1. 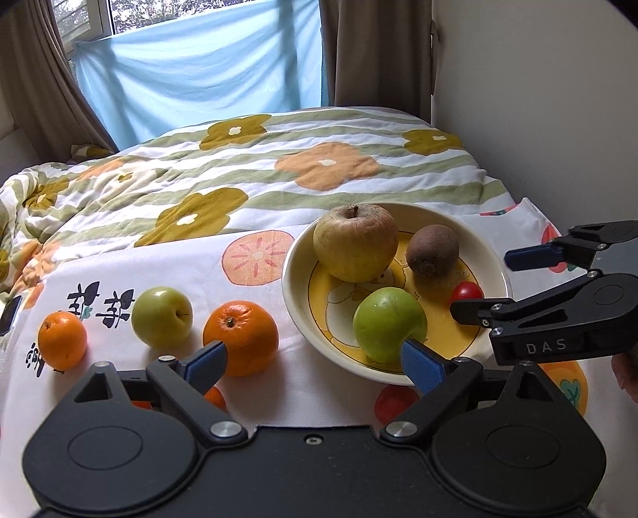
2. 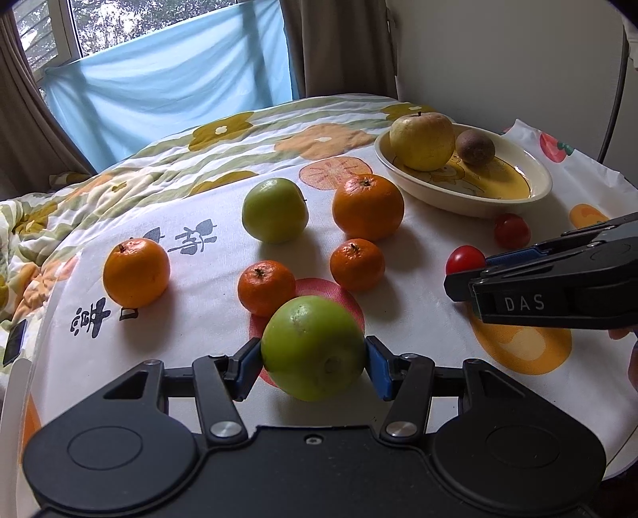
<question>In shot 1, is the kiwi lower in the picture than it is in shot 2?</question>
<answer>Yes.</answer>
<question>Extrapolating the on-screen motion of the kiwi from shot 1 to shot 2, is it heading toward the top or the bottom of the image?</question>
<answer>The top.</answer>
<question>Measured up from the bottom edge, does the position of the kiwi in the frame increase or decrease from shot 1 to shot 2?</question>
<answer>Increase.</answer>
